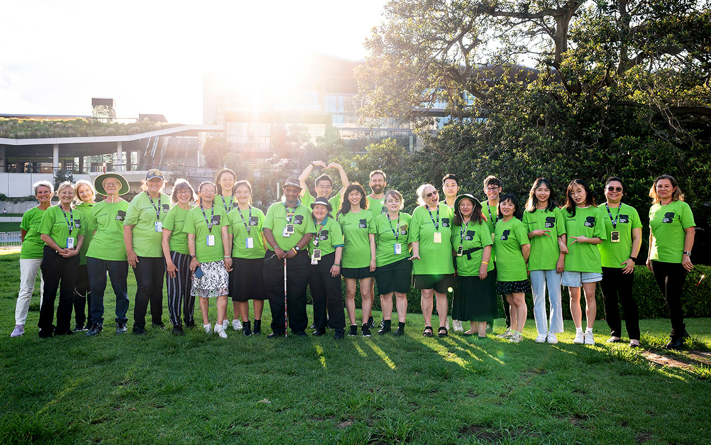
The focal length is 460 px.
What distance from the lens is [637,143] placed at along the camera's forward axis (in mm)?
8977

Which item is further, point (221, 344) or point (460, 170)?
point (460, 170)

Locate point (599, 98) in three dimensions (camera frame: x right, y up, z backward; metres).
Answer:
(5.06, 2.57, -9.56)

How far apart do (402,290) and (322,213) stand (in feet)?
4.76

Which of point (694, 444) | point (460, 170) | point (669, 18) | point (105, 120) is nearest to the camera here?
point (694, 444)

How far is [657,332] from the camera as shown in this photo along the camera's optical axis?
7016 millimetres

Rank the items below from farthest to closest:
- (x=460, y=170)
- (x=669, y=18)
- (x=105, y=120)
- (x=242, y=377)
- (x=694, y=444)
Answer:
(x=105, y=120) > (x=460, y=170) > (x=669, y=18) > (x=242, y=377) > (x=694, y=444)

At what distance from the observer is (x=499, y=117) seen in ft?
34.6

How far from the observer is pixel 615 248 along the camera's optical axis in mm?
5586

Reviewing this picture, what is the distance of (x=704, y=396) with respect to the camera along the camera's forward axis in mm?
3729

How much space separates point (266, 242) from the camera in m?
5.92

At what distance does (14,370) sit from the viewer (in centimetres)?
450

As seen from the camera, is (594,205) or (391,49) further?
(391,49)

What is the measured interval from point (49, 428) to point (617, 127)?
425 inches

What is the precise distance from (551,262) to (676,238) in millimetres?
1394

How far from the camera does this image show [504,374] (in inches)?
171

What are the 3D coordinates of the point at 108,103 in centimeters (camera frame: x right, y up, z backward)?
(-2392, 1146, -4462)

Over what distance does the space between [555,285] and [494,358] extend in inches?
57.0

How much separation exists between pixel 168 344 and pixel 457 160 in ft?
25.8

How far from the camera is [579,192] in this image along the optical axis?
5695mm

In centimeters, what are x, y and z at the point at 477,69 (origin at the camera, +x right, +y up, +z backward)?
(314, 394, -1188)

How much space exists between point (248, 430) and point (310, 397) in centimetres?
69

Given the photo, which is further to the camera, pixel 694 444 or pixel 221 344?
pixel 221 344
